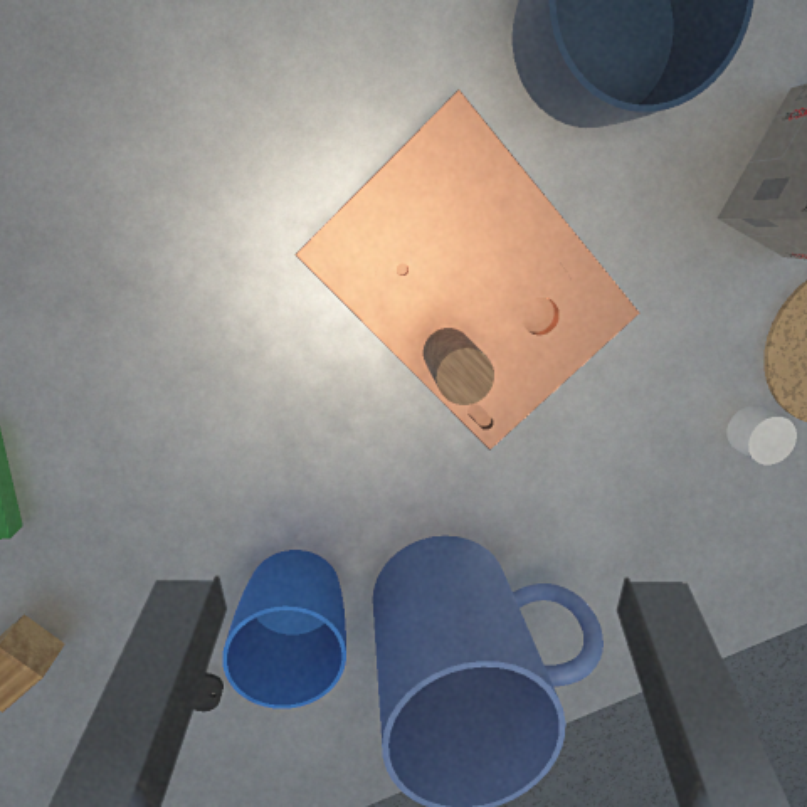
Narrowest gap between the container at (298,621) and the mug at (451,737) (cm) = 1.7 cm
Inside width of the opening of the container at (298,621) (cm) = 5.8 cm
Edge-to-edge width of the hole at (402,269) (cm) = 0.6 cm
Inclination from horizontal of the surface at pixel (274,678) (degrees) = 88 degrees
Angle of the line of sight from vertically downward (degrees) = 17 degrees
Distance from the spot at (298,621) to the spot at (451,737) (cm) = 11.1 cm
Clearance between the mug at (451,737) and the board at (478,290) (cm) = 6.3 cm
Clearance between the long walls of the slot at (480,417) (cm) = 0.8 cm
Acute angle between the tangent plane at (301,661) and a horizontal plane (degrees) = 87 degrees
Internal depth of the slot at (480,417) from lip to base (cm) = 0.6 cm
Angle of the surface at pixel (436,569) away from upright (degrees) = 0 degrees
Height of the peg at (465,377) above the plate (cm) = 5.5 cm
